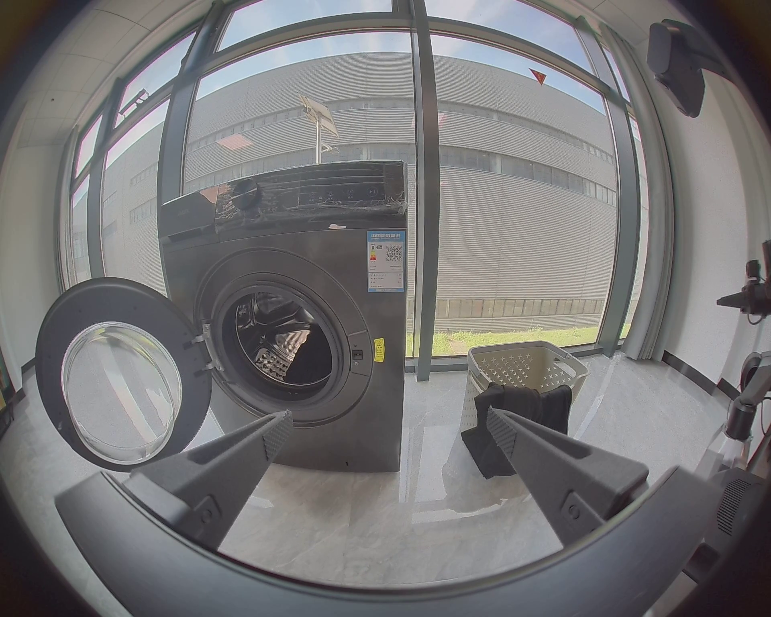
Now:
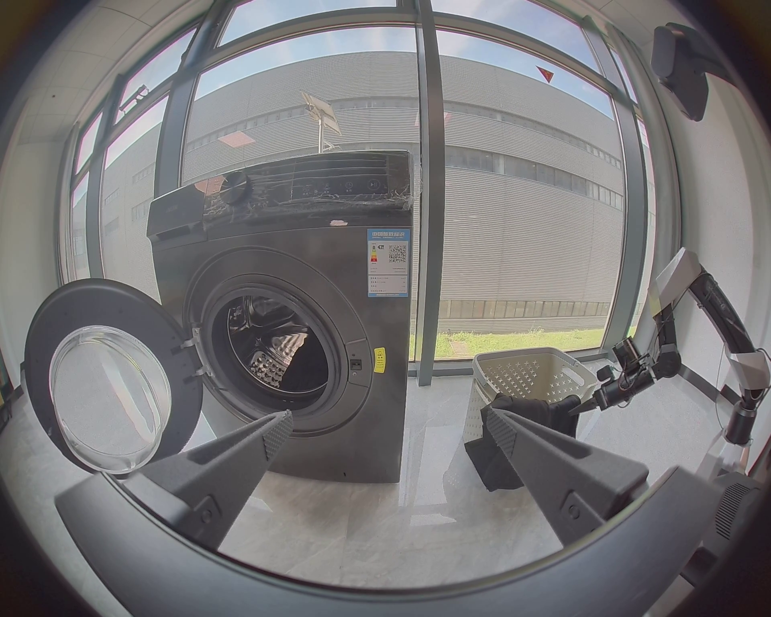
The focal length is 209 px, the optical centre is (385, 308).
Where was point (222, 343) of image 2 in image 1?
[230, 338]
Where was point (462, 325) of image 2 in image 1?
[461, 324]
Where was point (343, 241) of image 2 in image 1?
[344, 242]
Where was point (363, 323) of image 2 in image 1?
[363, 316]
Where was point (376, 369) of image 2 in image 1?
[376, 358]
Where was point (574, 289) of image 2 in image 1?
[568, 286]
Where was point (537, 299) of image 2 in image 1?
[531, 295]
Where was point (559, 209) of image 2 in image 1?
[552, 208]
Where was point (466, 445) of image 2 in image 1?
[463, 434]
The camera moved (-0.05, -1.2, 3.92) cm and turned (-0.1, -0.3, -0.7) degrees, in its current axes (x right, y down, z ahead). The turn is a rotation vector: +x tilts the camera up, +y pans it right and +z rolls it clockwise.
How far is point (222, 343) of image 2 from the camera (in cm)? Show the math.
In image 1: (230, 338)
Lens distortion: too large to triangulate
Depth ~ 42.5 cm
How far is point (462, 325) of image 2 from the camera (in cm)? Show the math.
In image 1: (461, 324)
Lens distortion: small
Without the rotation = (461, 324) rotated by (0.1, 0.3, 0.7) degrees = (462, 325)
Shift in x = 462 - 462 = 0 px, too small to triangulate
Depth ~ 106.1 cm
